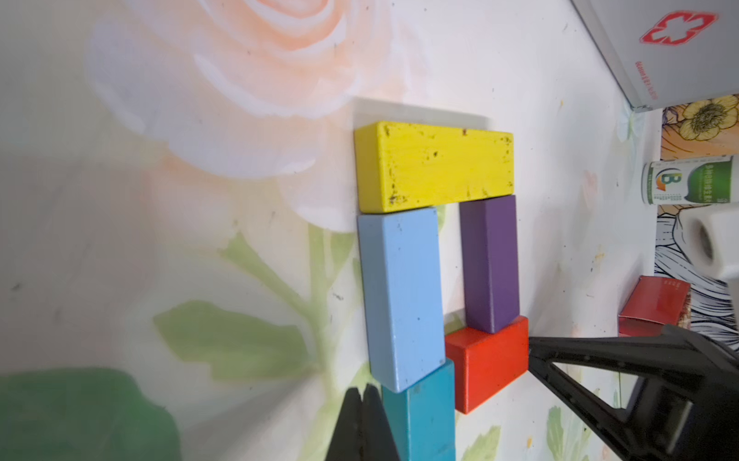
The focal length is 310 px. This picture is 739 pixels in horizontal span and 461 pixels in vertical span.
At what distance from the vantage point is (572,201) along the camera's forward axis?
24.8 centimetres

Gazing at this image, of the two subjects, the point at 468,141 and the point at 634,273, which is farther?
the point at 634,273

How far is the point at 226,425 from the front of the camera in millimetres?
89

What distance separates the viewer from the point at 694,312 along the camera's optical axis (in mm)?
478

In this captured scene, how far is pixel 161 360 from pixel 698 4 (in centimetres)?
35.5

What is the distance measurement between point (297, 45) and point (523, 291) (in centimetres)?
18.5

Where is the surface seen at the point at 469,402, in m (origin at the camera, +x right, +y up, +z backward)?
(0.046, -0.075, -0.143)

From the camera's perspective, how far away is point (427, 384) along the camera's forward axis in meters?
0.124

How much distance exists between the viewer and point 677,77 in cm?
28.3

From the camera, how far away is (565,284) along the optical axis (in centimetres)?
24.5

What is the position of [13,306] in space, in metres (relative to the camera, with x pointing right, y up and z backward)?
(-0.073, -0.015, -0.062)

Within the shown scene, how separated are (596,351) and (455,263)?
0.106 m

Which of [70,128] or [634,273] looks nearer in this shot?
[70,128]

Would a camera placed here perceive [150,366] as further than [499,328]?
No

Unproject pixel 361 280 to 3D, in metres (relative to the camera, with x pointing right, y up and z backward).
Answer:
(-0.003, -0.018, -0.118)

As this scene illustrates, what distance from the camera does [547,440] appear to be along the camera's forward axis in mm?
234

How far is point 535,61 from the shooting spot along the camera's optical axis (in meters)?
0.200

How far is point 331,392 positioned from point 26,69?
0.373 ft

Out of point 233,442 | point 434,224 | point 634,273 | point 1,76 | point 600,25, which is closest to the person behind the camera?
point 1,76

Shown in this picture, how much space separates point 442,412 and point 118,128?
0.143 m

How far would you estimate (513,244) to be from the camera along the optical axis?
0.526 ft

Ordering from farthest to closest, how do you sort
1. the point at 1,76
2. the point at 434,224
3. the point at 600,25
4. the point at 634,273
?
the point at 634,273, the point at 600,25, the point at 434,224, the point at 1,76

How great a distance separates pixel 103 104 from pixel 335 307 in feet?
0.272
